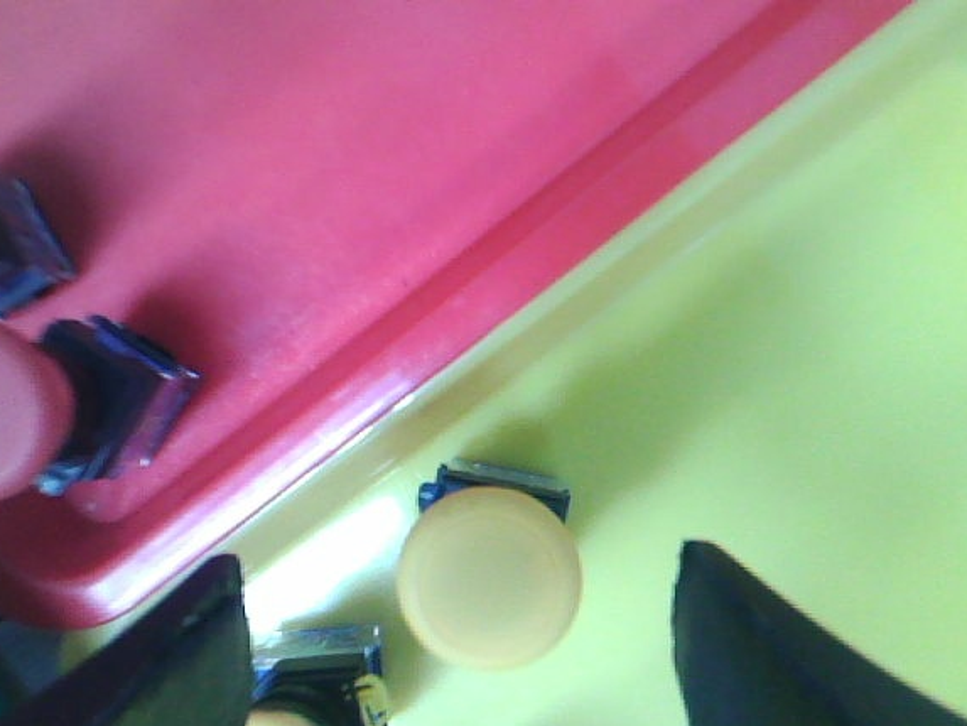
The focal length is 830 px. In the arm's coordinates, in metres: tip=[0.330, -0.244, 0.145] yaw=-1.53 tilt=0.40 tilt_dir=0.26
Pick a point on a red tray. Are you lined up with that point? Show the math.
Red tray: at (313, 193)
Where the gripper would land: (497, 551)
Error right in the image ~ -0.054 m
Error up in the image ~ 0.091 m
Image right, in the arm's axes = (cos(yaw), sin(yaw)) = (cos(-1.53), sin(-1.53)) = (0.041, -0.999)
Image up, in the arm's axes = (-sin(yaw), cos(yaw)) = (0.999, 0.041)
Move = error right * image right + error up * image up = -0.054 * (0.041, -0.999) + 0.091 * (0.999, 0.041) = (0.089, 0.058) m
Goal = tip + move = (0.330, -0.244) + (0.089, 0.058) = (0.419, -0.186) m
Distance to move = sqrt(0.089**2 + 0.058**2) = 0.106 m
Lined up (within 0.02 m)? 0.106 >= 0.02, so no
